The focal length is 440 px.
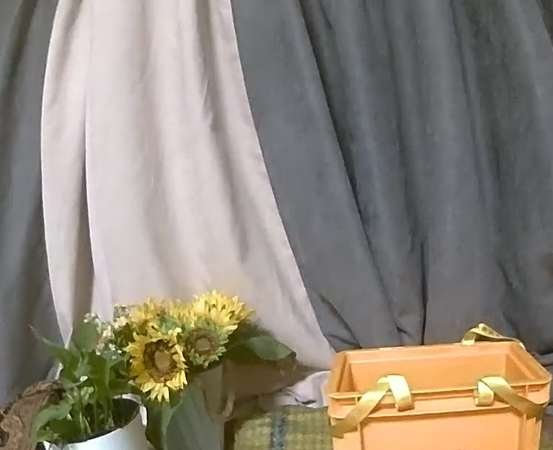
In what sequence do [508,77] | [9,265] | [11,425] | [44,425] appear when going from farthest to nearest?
[9,265] → [11,425] → [508,77] → [44,425]

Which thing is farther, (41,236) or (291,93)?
(41,236)

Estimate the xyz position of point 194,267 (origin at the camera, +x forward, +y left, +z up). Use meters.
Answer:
(0.783, 0.147, -0.071)

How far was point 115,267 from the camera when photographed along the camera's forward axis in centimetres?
76.9

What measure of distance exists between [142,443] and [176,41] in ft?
2.197

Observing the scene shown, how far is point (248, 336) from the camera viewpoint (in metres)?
0.740

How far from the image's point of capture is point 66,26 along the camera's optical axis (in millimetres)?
814

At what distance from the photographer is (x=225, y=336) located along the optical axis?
60.4 cm

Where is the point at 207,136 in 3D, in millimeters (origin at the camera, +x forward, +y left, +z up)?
(756, 121, 157)

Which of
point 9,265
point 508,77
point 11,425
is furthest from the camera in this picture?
point 9,265

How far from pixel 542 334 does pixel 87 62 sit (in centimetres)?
100.2

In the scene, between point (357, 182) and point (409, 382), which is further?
point (357, 182)

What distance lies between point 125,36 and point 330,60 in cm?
39.5

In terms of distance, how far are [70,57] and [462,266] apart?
858 millimetres

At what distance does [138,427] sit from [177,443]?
0.519ft

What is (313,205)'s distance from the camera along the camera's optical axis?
0.720m

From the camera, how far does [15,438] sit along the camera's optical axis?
2.239 ft

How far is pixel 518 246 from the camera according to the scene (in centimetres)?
63.9

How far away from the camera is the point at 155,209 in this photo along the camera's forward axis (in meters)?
0.775

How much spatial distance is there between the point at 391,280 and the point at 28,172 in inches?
30.05

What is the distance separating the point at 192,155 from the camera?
30.39 inches

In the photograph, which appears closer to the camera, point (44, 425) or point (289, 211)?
point (44, 425)

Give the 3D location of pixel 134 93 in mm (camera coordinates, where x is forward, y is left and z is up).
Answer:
(776, 265, 255)
